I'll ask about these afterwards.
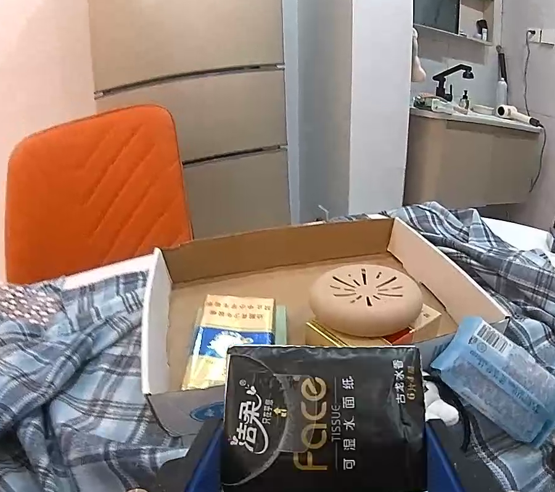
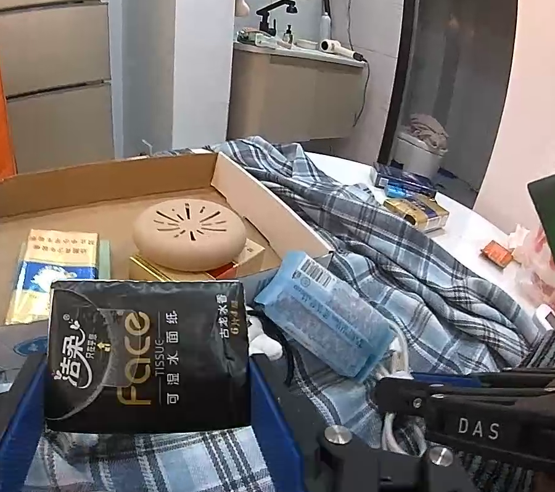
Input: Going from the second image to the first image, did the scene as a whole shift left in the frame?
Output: no
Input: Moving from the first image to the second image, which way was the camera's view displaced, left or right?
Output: right
